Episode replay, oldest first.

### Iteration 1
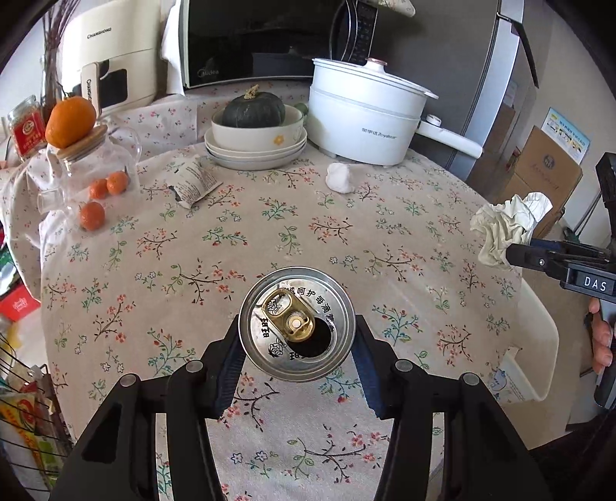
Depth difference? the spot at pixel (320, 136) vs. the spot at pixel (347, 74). 11.0 centimeters
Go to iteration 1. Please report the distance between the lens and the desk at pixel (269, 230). 26.9 centimeters
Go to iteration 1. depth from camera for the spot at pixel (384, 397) 6.2 centimeters

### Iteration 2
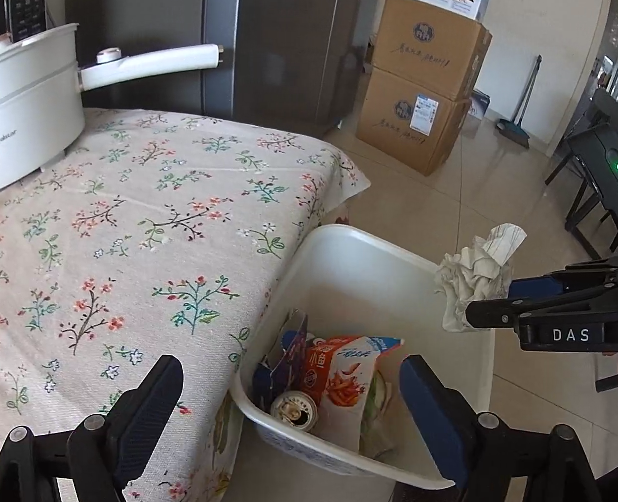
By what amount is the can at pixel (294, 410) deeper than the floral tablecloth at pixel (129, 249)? 7.2 centimeters
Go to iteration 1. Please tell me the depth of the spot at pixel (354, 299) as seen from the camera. 22.6 centimeters
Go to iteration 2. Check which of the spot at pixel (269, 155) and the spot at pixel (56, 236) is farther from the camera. the spot at pixel (269, 155)
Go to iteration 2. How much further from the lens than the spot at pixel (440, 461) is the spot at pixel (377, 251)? 26.5 centimeters
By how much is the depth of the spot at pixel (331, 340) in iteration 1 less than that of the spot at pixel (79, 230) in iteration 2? 11.8 centimeters
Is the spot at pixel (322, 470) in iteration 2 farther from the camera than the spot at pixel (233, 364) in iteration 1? yes
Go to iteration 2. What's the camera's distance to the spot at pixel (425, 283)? 32.8 centimeters
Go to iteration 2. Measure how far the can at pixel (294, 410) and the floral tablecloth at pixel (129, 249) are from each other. 21.7 centimeters
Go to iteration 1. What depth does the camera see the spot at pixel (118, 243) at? 22.6 centimeters
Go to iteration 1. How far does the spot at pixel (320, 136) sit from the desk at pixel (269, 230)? 23.5 centimeters
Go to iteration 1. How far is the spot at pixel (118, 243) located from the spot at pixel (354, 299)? 28.2 centimeters
